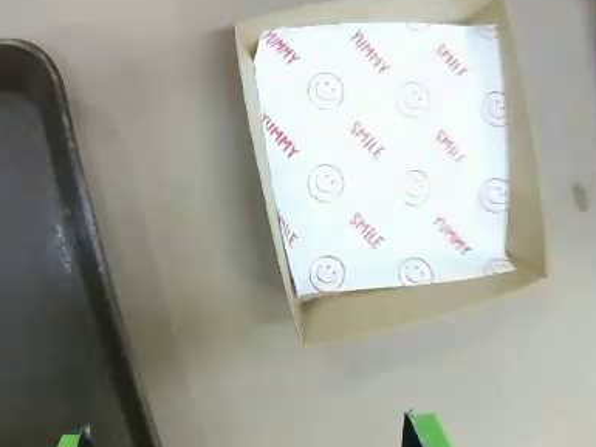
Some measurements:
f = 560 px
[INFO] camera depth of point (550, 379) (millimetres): 312
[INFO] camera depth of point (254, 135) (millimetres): 240
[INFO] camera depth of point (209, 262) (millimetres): 263
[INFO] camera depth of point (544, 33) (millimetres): 287
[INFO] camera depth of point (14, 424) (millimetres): 245
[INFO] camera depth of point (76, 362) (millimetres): 249
